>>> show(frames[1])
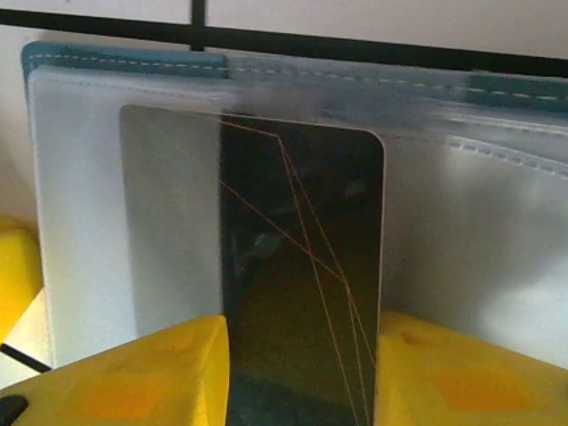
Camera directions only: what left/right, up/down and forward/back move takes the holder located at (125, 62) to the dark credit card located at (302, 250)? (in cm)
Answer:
3.7 centimetres to the right; 3.5 centimetres down; 3.0 centimetres back
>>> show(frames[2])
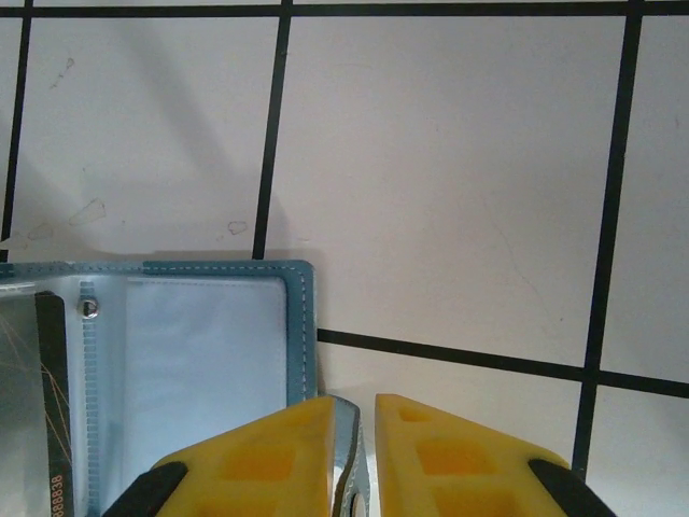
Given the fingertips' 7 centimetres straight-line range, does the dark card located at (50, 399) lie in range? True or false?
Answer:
False
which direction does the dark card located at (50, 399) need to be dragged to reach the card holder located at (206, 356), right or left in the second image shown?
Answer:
Right
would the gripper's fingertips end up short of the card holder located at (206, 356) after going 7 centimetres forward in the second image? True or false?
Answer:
False
